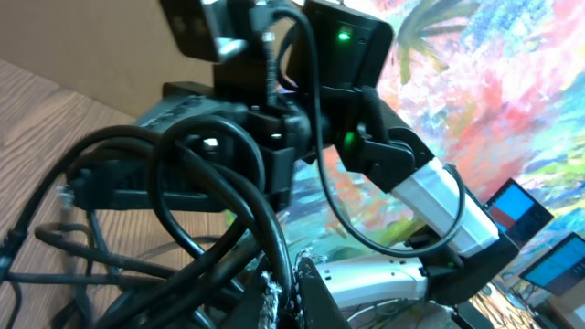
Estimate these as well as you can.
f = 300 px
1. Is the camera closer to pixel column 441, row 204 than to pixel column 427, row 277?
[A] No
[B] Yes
[B]
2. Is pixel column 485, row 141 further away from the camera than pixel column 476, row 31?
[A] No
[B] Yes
[B]
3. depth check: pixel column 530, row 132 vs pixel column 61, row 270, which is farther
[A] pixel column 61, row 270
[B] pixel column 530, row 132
[B]
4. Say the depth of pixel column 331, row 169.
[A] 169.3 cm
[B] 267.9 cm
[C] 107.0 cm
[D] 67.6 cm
[C]
